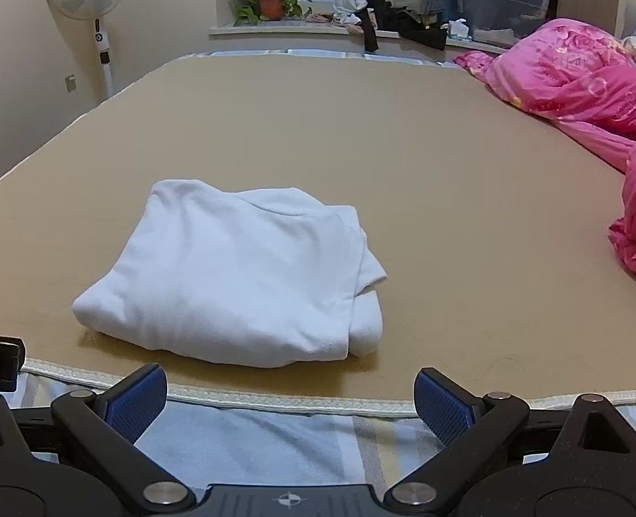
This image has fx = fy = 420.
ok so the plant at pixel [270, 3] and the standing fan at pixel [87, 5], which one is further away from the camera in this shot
the plant
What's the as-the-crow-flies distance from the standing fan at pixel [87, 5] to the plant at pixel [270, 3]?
roughly 1079 mm
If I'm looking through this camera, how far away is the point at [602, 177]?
roughly 836 mm
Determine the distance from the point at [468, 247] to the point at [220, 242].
roughly 332 mm
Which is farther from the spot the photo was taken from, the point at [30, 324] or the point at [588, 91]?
the point at [588, 91]
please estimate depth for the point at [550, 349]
roughly 418 mm
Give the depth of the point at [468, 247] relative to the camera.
roughly 564 mm
